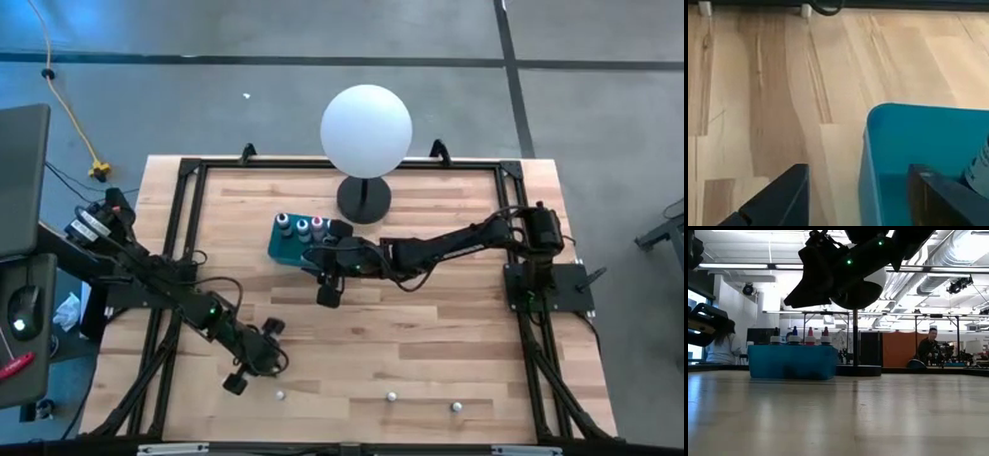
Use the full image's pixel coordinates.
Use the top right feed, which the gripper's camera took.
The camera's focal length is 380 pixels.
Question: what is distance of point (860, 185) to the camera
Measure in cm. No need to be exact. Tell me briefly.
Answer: Point (860, 185) is at a depth of 26 centimeters.

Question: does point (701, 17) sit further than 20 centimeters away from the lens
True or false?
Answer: true

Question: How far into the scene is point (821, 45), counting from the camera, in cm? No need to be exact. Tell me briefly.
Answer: Seen from the camera, point (821, 45) lies at a depth of 38 centimeters.

